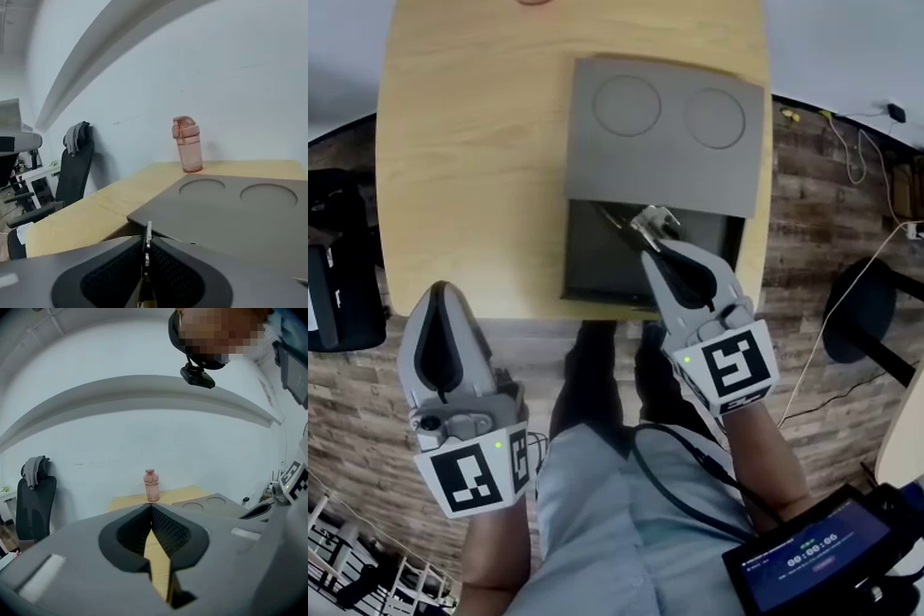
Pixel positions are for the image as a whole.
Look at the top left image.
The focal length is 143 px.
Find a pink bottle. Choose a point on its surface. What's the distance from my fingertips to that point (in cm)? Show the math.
Where the fingertips would meet: at (141, 239), depth ≈ 10.7 cm
Pink bottle: at (187, 146), depth ≈ 45.6 cm
Forward = object depth - fingertip depth = 45.6 - 10.7 = 34.9 cm
Right of the fingertips ≈ 12.8 cm
Down from the fingertips ≈ -13.6 cm
Distance = √(forward² + right² + down²) = √(34.9² + 12.8² + (-13.6)²) = 39.6 cm
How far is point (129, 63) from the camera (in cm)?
63.2
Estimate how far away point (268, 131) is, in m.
0.379
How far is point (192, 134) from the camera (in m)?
0.433
